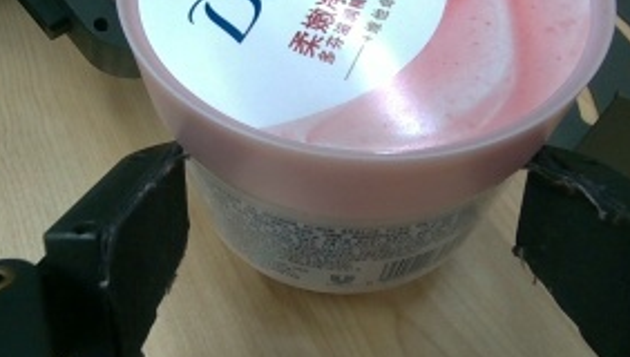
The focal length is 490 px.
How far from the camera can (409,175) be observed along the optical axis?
6.7 centimetres

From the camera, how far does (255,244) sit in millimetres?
98

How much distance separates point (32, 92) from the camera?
0.652ft

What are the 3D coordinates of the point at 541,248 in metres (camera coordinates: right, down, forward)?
(0.041, 0.013, 0.090)

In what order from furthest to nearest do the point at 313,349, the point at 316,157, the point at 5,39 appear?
the point at 5,39 > the point at 313,349 > the point at 316,157

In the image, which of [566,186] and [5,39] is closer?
[566,186]

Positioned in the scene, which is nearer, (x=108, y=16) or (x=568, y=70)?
(x=568, y=70)

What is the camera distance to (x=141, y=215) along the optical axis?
0.069 m

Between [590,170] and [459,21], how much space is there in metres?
0.034

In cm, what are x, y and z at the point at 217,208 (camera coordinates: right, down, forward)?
(-2.0, 0.6, 10.0)

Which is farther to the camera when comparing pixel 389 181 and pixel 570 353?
pixel 570 353

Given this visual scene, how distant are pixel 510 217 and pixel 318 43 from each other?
127mm

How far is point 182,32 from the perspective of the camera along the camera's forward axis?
0.245 ft

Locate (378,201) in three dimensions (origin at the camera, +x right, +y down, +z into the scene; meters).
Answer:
(0.009, 0.003, 0.072)

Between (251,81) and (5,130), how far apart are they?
16.4 centimetres

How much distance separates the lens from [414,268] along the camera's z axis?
0.103m

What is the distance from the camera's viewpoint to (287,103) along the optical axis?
6.8 cm

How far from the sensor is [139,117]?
0.194m

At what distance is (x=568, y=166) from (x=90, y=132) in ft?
0.555

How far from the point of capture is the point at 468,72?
0.235 feet

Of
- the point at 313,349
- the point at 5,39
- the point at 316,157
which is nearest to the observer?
the point at 316,157

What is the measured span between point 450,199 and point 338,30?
3.2cm

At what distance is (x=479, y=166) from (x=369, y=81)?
0.020 metres
